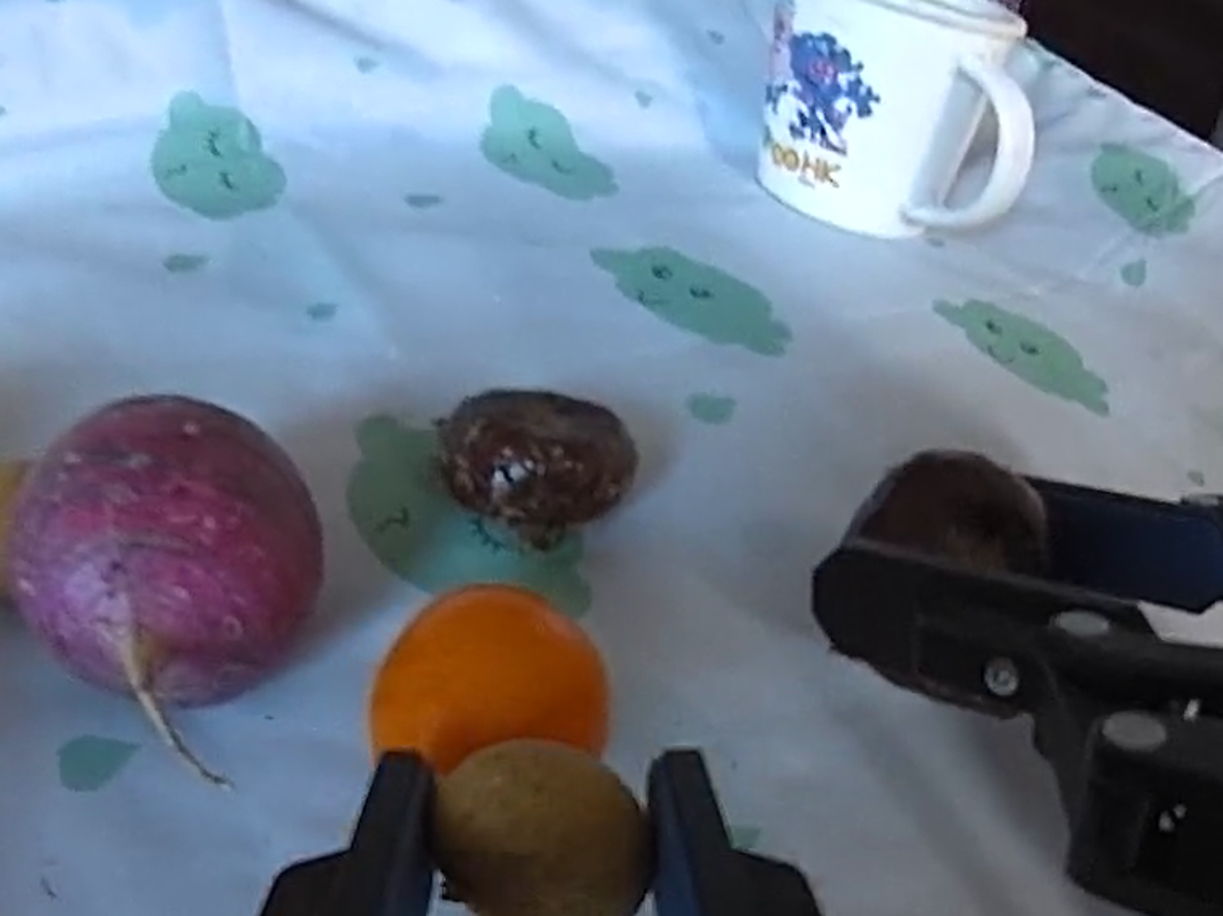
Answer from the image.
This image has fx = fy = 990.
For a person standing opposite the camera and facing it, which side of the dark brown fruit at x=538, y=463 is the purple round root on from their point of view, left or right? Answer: right
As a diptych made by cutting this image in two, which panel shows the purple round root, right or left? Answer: left
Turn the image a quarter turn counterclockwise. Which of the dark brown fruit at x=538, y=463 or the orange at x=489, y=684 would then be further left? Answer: the dark brown fruit
